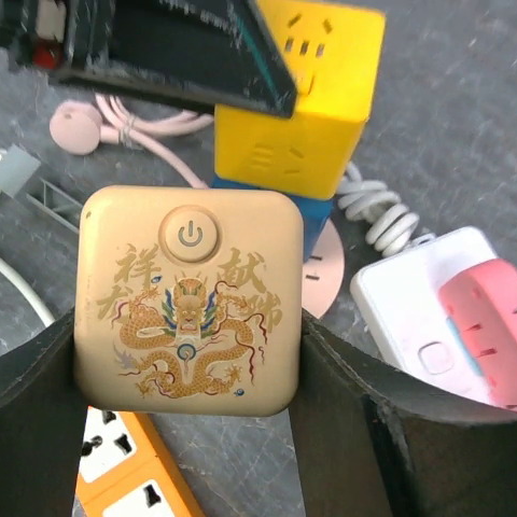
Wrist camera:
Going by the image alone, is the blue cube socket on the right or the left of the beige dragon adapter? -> right
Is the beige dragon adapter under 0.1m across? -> Yes
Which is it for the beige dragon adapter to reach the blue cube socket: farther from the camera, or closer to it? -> farther
